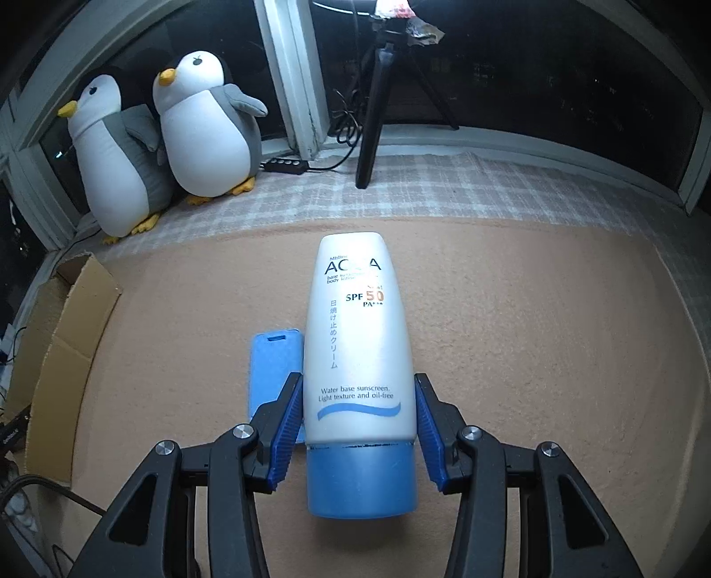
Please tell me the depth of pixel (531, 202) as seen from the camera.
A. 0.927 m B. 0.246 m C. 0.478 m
B
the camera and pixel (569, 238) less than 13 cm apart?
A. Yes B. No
B
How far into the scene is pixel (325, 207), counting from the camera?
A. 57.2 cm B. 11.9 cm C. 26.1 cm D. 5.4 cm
C
